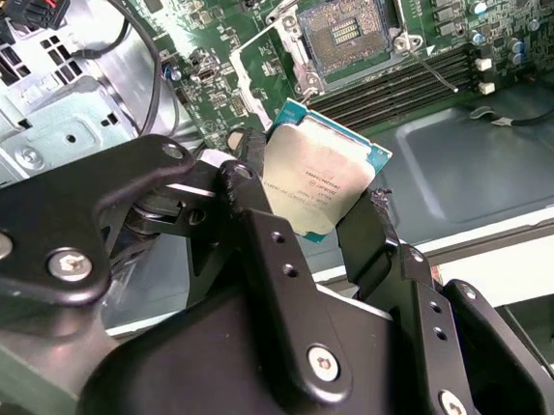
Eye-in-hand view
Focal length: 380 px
<question>hey which is further back, the flat square silver-topped cpu at (x=317, y=174) or the point at (x=97, y=55)</question>
<answer>The point at (x=97, y=55)</answer>
<question>Can you measure the point at (x=113, y=177) to the flat square silver-topped cpu at (x=317, y=174)? I need it in inches.</question>
<answer>3.2 in</answer>
<question>distance from camera to the point at (x=266, y=73)? I need it in inches.</question>
<answer>11.9 in</answer>
<question>Tell me the distance between the point at (x=266, y=73) and the point at (x=291, y=391). I need it in inches.</question>
<answer>10.9 in</answer>
